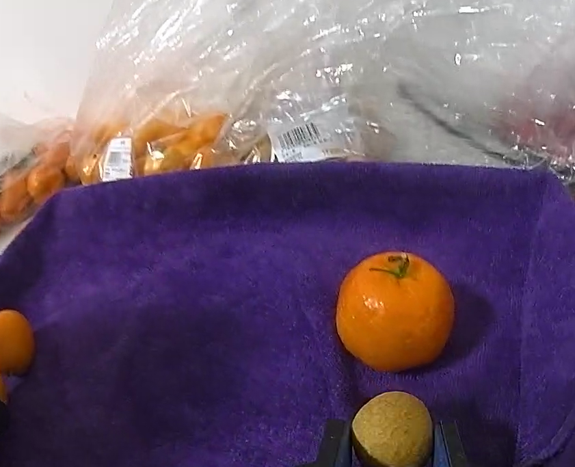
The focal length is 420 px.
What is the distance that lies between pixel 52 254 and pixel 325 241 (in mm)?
187

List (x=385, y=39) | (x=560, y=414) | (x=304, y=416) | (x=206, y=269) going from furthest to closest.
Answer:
1. (x=206, y=269)
2. (x=385, y=39)
3. (x=304, y=416)
4. (x=560, y=414)

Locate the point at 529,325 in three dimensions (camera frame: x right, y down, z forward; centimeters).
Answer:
(9.1, 3.3, 13.8)

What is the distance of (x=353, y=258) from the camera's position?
198mm

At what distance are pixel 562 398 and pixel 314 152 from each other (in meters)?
0.18

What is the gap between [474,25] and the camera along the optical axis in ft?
0.54

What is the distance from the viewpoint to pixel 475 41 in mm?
169

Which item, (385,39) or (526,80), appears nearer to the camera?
(526,80)

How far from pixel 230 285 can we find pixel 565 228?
156 millimetres

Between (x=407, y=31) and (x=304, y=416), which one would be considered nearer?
(x=304, y=416)

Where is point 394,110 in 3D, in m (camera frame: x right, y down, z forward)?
(0.054, -0.069, 0.219)

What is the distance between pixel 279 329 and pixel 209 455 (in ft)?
0.20

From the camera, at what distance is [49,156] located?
0.38 metres

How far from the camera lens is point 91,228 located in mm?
260

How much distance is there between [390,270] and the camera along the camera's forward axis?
139 mm

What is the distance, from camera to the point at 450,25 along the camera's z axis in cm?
17.2

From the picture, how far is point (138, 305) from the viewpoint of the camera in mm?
210

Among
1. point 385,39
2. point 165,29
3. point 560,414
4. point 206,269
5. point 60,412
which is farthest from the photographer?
point 165,29

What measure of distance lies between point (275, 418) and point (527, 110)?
18.4 cm

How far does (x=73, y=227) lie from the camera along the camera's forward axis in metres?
0.26

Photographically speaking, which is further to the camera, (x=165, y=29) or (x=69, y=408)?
(x=165, y=29)

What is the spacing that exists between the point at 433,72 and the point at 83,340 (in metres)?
0.22

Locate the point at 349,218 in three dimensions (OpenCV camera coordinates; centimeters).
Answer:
(3.1, -0.8, 21.1)
